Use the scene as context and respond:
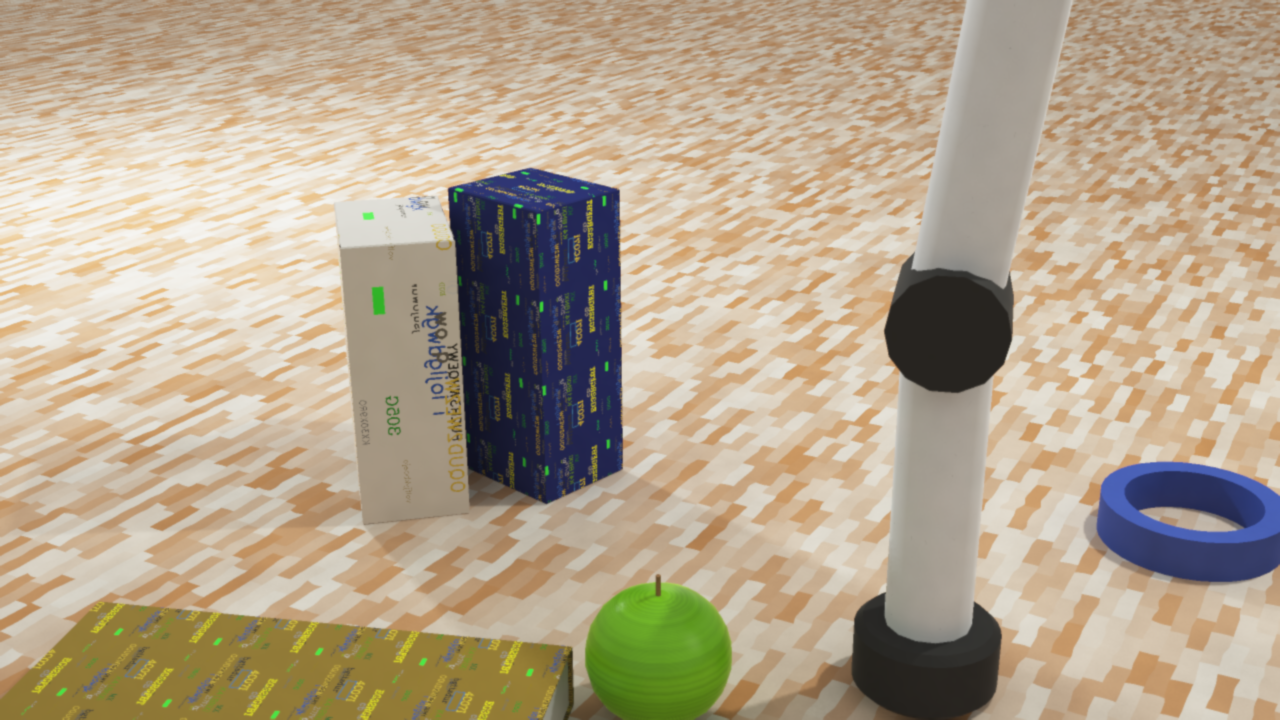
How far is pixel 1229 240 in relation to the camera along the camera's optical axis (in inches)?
54.73

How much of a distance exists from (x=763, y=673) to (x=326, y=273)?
2.365ft

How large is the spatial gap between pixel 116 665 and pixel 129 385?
0.437 m

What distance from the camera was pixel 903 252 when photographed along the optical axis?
1.362m

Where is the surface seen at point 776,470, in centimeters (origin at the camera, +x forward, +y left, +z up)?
(93.5, -8.7, -7.0)

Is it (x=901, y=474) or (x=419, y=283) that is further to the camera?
(x=419, y=283)

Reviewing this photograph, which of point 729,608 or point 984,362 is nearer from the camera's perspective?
point 984,362

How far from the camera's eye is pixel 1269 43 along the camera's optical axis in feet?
7.894

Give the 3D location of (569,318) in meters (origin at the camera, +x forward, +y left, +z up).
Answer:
(0.866, 0.041, 0.024)

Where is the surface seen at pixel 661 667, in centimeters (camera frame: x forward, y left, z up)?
(64.9, -0.9, -13.5)

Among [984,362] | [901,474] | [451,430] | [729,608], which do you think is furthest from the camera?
[451,430]

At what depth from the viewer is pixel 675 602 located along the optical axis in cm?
66.7

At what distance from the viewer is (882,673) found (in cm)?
68.5

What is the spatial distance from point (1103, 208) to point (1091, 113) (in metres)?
0.468

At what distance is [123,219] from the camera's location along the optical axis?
1482 mm

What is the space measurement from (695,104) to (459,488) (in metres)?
1.202

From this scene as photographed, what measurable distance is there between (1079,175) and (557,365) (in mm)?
943

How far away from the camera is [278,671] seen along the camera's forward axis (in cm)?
67.0

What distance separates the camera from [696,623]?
2.165 feet

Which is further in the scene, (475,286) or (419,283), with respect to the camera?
(475,286)

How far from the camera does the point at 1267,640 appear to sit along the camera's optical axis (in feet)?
2.453

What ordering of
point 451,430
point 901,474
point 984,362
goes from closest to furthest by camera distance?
point 984,362, point 901,474, point 451,430

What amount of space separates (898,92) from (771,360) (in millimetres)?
1045
